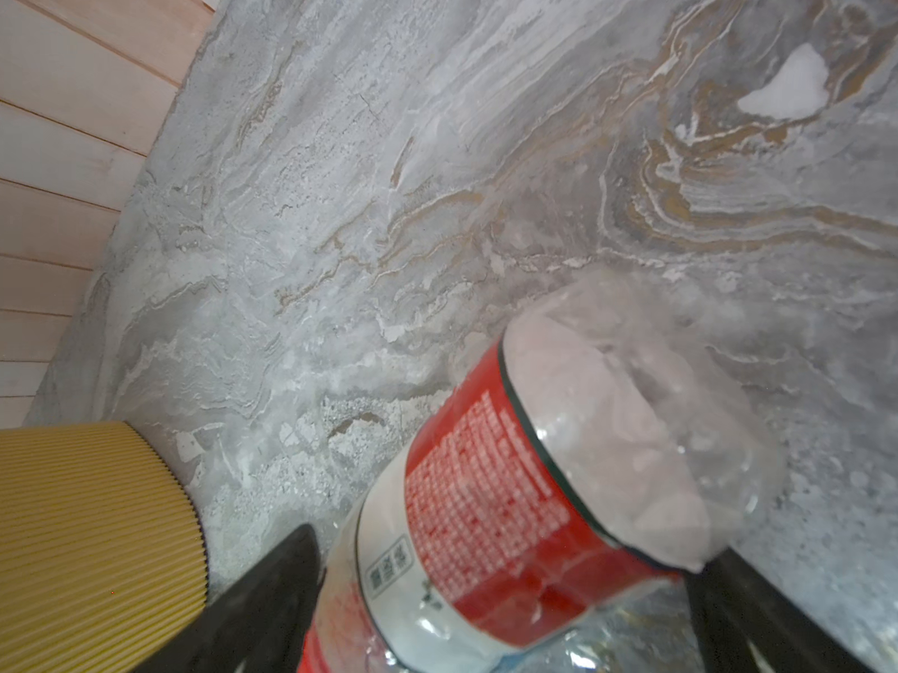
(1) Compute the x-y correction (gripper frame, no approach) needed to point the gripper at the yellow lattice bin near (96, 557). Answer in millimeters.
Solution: 220 mm left and 104 mm down
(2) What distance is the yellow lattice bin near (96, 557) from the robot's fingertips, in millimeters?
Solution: 252 mm
